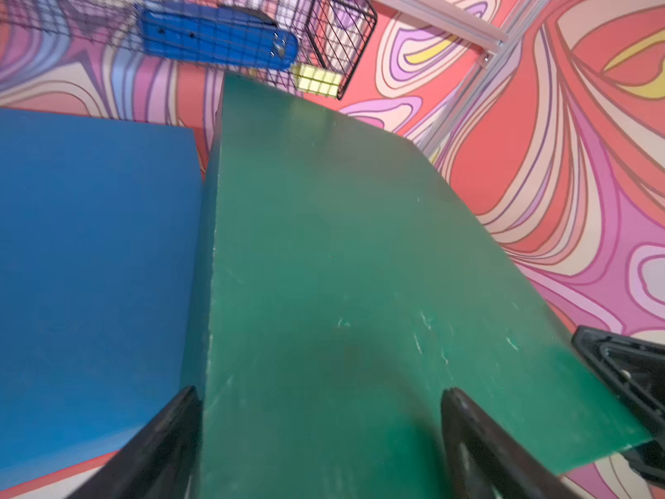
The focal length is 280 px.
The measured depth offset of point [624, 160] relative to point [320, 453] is 37 cm.
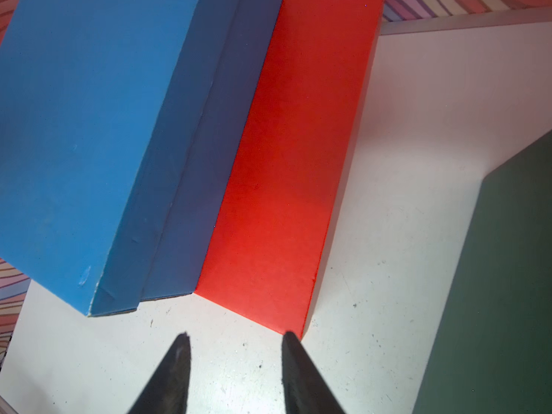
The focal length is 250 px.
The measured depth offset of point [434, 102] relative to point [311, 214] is 12 cm.
